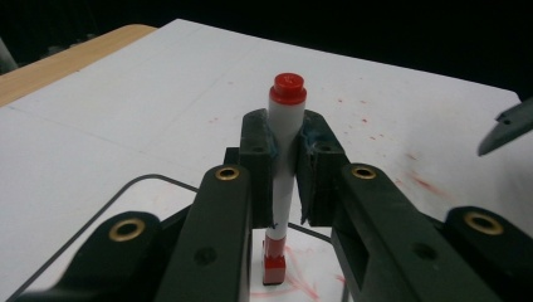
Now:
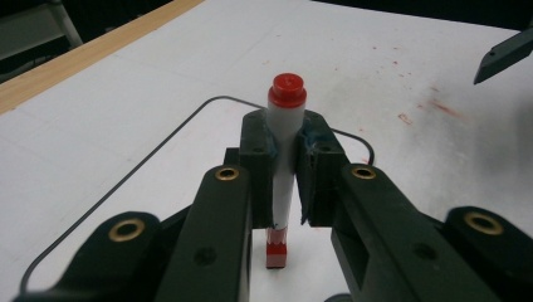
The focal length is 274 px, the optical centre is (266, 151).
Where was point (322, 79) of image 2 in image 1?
hidden
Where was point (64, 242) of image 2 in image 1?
out of view
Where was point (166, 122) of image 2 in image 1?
[64, 220]
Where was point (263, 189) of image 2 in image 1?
on the gripper
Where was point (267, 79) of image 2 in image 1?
[214, 146]
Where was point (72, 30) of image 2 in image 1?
[2, 49]
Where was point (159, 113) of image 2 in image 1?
[56, 205]
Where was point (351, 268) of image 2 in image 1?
on the gripper
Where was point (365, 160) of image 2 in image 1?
[341, 278]
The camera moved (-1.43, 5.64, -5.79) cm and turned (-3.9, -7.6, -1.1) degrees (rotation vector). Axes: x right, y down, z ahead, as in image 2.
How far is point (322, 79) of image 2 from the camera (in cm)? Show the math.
In image 1: hidden, so can't triangulate
Estimated depth ≈ 29.7 cm
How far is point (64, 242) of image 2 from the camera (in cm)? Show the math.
In image 1: out of view, so can't triangulate
Estimated depth ≈ 16.9 cm
